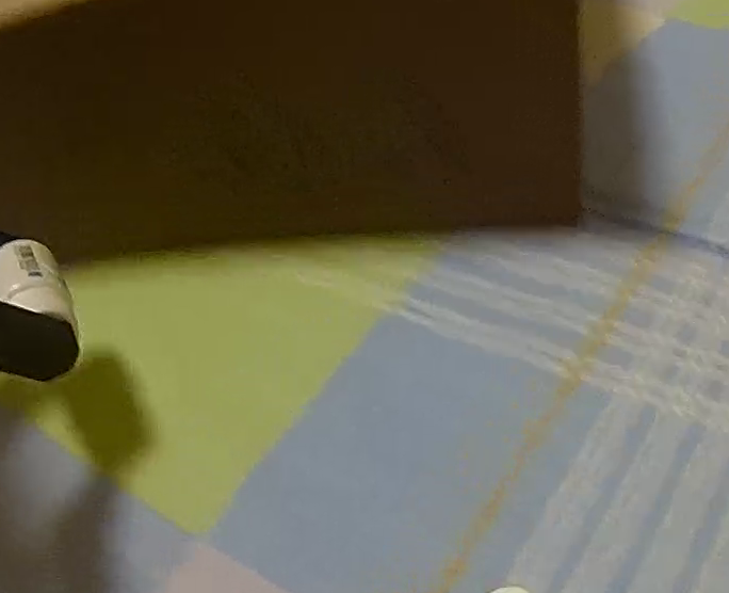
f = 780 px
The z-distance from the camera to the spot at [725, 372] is 8.8 in.
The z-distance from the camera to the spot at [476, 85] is 9.9 in.
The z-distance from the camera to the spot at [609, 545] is 7.6 in.
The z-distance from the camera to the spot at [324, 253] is 12.0 in.
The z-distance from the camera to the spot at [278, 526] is 8.7 in.
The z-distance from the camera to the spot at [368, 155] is 11.0 in.
